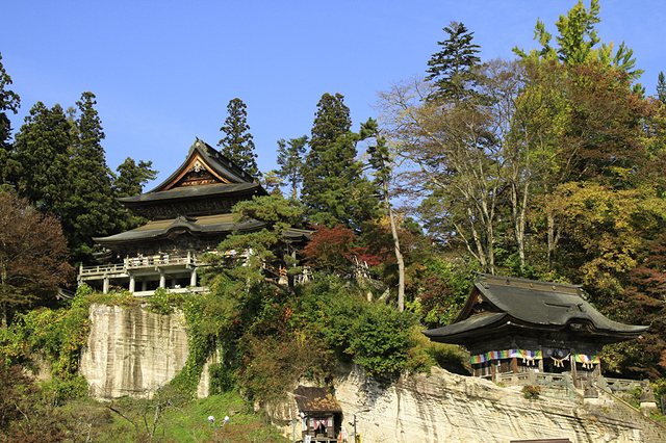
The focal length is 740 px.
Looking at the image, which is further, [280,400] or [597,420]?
[280,400]

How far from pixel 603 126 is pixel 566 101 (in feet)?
6.82

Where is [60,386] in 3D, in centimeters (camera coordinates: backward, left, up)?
(-3381, 1246, -755)

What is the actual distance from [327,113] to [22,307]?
27473 millimetres

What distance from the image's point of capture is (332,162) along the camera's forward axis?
4950 centimetres

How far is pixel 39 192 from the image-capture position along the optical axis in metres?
42.1

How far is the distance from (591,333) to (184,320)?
19253 millimetres

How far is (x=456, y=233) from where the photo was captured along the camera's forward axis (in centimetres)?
4147

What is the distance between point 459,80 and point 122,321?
21.5 meters

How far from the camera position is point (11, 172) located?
41.3 m

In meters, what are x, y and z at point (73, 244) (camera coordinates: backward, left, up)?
(-44.41, 15.61, -1.41)

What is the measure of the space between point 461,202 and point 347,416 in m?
13.0

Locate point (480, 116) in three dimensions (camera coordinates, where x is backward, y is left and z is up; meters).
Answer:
(-35.41, -7.06, 5.01)

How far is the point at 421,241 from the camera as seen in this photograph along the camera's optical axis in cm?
3906

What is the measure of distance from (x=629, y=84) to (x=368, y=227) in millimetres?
17454

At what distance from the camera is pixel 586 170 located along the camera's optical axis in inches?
1415

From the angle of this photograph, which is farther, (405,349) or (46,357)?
(46,357)

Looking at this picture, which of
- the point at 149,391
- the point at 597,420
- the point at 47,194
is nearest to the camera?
the point at 597,420

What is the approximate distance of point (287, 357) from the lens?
3108 cm

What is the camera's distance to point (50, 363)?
116 feet

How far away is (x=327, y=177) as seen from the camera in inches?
1932

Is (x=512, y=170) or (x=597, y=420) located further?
(x=512, y=170)

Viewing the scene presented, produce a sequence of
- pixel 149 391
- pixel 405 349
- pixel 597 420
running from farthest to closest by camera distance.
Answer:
pixel 149 391 > pixel 405 349 > pixel 597 420
